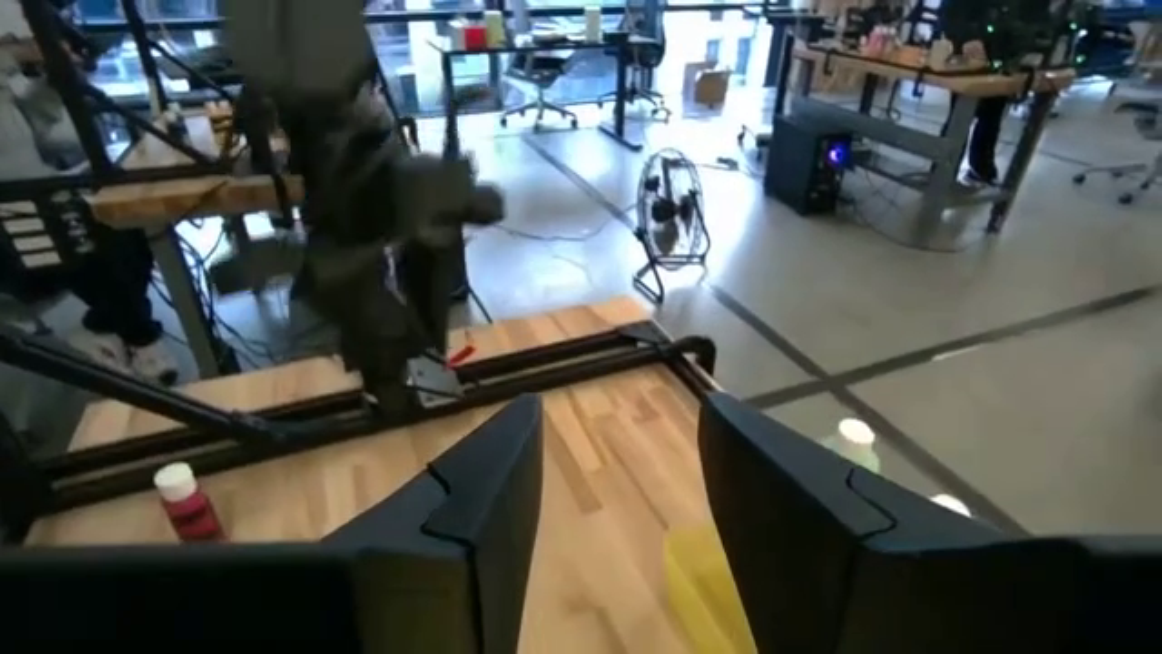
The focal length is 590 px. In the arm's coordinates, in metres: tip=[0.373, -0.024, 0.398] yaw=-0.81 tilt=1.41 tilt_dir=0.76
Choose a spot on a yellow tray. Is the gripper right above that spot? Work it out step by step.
Yellow tray: pixel (709, 616)
Going straight down, the gripper lands: below the image
Error right in the image: about 0.076 m
Error up in the image: about 0.200 m
Image right, in the arm's axes = (cos(yaw), sin(yaw)) = (cos(-0.81), sin(-0.81)) = (0.689, -0.724)
Image up, in the arm's axes = (-sin(yaw), cos(yaw)) = (0.724, 0.689)
Move = error right * image right + error up * image up = 0.076 * (0.689, -0.724) + 0.200 * (0.724, 0.689) = (0.197, 0.083) m
Target = tip + move = (0.373, -0.024) + (0.197, 0.083) = (0.570, 0.059) m
Distance to move = sqrt(0.197^2 + 0.083^2) = 0.214 m
Lined up (within 0.02 m)? 0.214 >= 0.02, so no
